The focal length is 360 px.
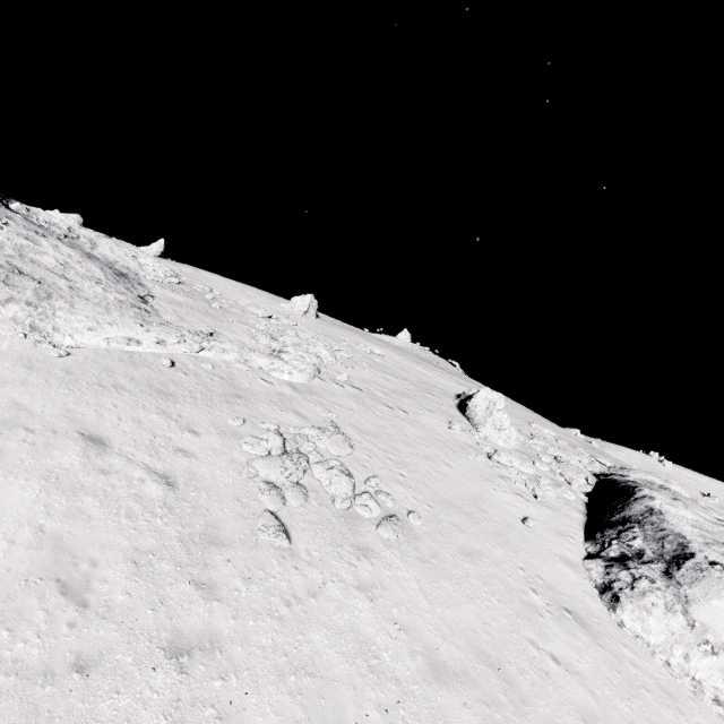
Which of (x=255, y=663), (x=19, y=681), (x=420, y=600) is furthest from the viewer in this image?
(x=420, y=600)

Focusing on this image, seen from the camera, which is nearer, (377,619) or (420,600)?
(377,619)

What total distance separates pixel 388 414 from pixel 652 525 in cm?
1186

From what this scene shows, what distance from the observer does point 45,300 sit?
13945mm

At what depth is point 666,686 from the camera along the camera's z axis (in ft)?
33.1

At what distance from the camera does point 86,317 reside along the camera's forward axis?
14.7m

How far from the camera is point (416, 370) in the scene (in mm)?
32656

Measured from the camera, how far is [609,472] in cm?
2477

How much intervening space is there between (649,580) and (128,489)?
16166 mm

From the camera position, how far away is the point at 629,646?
35.6 ft

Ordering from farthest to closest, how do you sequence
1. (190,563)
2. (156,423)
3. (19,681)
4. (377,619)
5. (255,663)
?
(156,423)
(377,619)
(190,563)
(255,663)
(19,681)

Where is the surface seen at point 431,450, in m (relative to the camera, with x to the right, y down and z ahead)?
(3.32, 4.24, 17.27)

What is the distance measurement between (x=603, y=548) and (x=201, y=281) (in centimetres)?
3581

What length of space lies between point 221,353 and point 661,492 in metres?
22.5

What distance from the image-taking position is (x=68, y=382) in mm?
11430

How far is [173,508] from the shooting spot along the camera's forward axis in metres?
8.81

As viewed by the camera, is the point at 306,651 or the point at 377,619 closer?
the point at 306,651

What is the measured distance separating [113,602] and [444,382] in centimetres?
2818

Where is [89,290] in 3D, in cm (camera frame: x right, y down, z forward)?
(-1269, -335, 1689)

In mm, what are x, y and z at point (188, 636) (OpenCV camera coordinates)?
(-3161, 4994, 6590)

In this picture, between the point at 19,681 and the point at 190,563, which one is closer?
the point at 19,681

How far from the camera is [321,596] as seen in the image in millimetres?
8320

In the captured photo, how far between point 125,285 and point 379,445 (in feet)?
56.3
